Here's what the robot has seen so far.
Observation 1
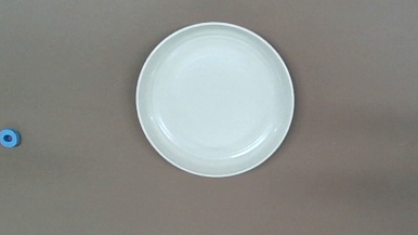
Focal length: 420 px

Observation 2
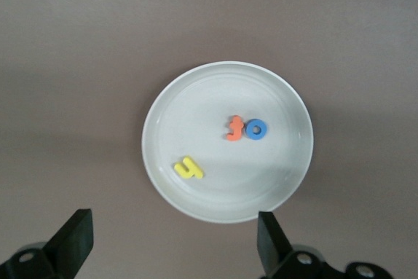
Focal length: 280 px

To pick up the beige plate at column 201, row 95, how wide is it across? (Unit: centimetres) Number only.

19.9

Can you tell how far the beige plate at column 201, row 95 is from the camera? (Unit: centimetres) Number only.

33.5

